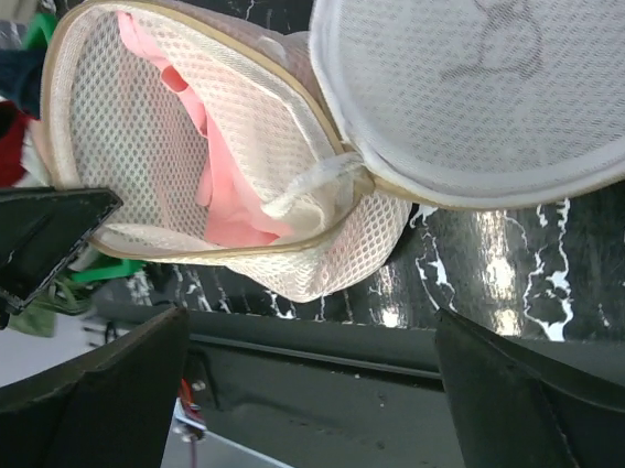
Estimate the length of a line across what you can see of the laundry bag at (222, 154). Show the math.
True size: about 12.2 cm
Edge pixels: (196, 264), (254, 24)
Size in pixels = sqrt((254 - 196)^2 + (264 - 24)^2) = 247 px
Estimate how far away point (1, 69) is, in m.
0.368
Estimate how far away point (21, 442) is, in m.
0.066
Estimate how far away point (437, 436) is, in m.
0.298
